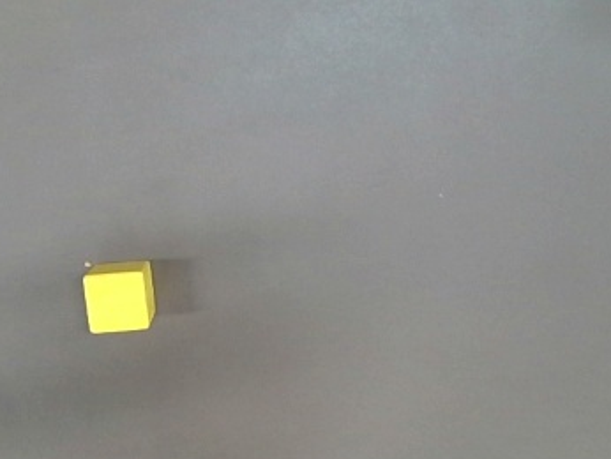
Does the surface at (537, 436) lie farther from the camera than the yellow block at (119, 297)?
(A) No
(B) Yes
(B) Yes
